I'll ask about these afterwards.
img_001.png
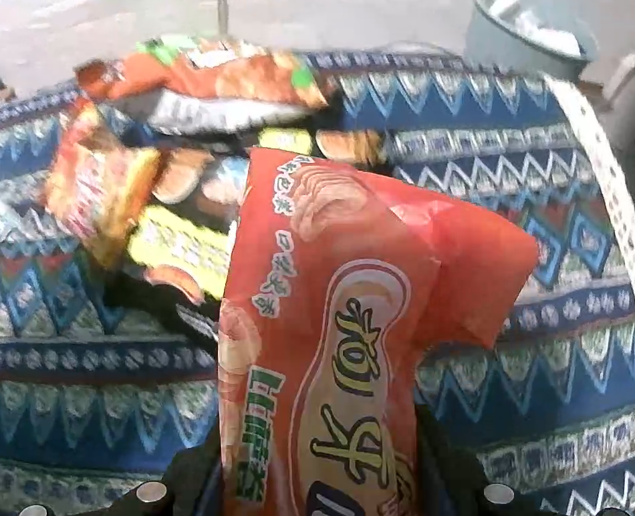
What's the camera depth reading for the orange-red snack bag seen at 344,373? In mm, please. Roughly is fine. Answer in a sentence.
Looking through the camera, the orange-red snack bag seen at 344,373 is about 91 millimetres away.
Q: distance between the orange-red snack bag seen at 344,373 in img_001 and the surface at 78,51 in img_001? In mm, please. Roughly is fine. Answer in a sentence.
The 3D distance between the orange-red snack bag seen at 344,373 in img_001 and the surface at 78,51 in img_001 comes to 1002 millimetres.
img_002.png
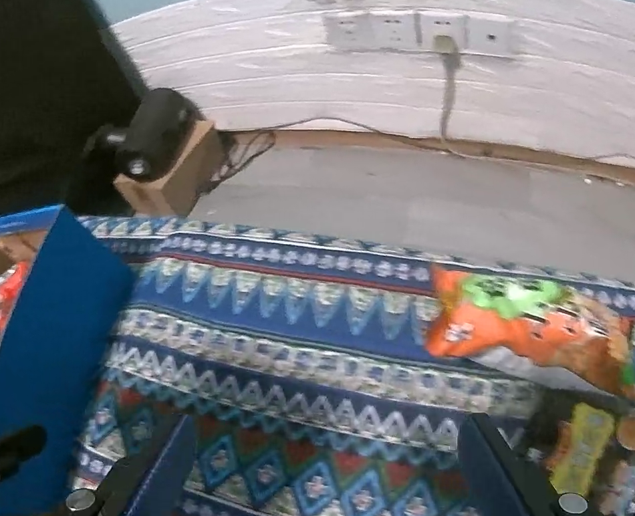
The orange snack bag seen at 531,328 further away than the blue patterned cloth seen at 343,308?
nope
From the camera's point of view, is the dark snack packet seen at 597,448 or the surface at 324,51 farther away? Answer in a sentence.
Of the pair the surface at 324,51 and the dark snack packet seen at 597,448, the one farther out is the surface at 324,51.
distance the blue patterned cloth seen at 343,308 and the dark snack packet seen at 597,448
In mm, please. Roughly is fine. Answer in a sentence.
As the crow flies, the blue patterned cloth seen at 343,308 to the dark snack packet seen at 597,448 is 206 millimetres.
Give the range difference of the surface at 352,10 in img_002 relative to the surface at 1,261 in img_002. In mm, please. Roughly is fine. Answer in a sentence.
How much farther the surface at 352,10 in img_002 is than the surface at 1,261 in img_002 from the camera: 242 millimetres.
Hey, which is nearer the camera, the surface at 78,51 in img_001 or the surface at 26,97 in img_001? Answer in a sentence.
Comparing the surface at 78,51 in img_001 and the surface at 26,97 in img_001, the smaller distance from the camera belongs to the surface at 26,97 in img_001.
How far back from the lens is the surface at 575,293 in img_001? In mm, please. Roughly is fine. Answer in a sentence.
The surface at 575,293 in img_001 has a depth from the camera of 204 millimetres.
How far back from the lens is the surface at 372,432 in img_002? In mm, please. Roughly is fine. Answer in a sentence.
Relative to the camera, the surface at 372,432 in img_002 sits at a depth of 263 millimetres.
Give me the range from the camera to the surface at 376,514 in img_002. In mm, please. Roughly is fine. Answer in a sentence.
From the lens, the surface at 376,514 in img_002 is about 234 millimetres away.
